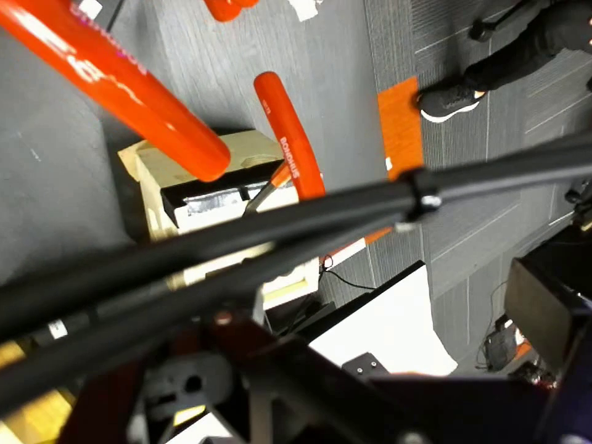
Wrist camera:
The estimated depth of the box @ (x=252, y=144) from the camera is 19.4 inches.
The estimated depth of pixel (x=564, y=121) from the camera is 86.4 inches.
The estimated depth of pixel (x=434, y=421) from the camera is 3.1 inches.
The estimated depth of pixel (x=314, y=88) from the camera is 21.6 inches.
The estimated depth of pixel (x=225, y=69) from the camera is 19.1 inches.
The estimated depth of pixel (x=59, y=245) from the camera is 18.9 inches.
